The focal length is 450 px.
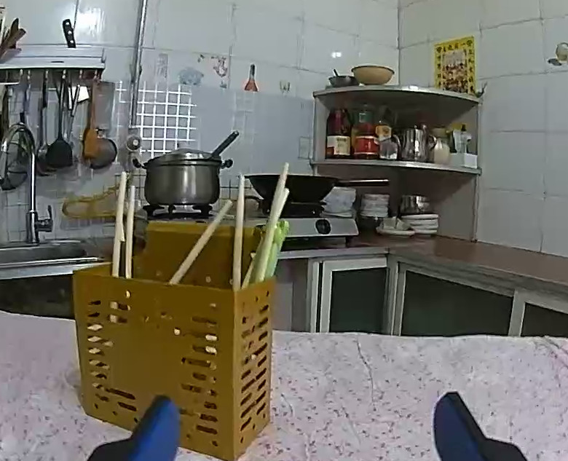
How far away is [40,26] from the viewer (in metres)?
1.392

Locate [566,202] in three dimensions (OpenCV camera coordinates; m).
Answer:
(1.074, -0.136, 1.472)

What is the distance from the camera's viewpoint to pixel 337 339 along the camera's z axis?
567 mm

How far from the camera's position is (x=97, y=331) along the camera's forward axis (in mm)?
334

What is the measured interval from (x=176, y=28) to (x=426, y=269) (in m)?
1.334

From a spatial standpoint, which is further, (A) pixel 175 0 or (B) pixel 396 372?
(A) pixel 175 0

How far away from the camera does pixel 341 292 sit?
1.460m

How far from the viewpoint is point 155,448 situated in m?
0.092

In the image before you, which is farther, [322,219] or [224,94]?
[224,94]

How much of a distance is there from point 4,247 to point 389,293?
4.344 ft

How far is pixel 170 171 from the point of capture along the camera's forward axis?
52.74 inches

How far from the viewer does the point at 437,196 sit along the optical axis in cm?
203.2

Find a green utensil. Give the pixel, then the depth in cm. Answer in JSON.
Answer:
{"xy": [276, 245], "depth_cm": 34.6}

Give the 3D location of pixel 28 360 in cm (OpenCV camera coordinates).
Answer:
(-29.7, 14.0, 44.1)

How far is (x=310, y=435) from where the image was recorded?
1.105 feet

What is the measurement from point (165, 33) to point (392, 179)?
123.2 cm

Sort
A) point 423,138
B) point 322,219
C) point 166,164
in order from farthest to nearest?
point 423,138
point 322,219
point 166,164

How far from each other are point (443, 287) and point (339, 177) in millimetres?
854
